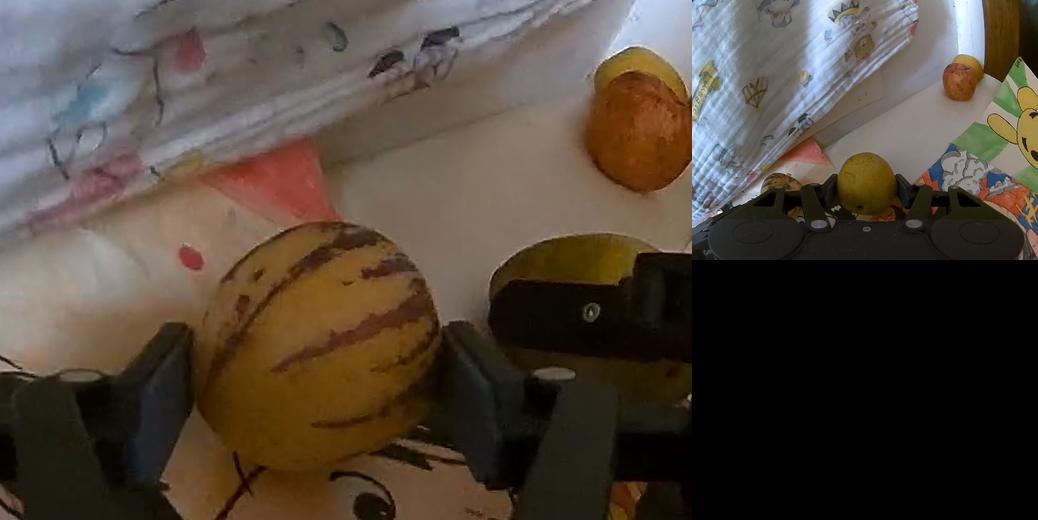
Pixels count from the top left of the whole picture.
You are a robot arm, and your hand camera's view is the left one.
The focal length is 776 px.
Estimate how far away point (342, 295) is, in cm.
13.1
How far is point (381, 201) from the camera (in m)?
0.266
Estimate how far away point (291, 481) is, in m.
0.156
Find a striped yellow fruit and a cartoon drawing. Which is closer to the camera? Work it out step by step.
Striped yellow fruit: pixel (319, 346), depth: about 12.7 cm
Cartoon drawing: pixel (59, 299), depth: about 15.5 cm
Comparison: 12.7 < 15.5
Answer: striped yellow fruit
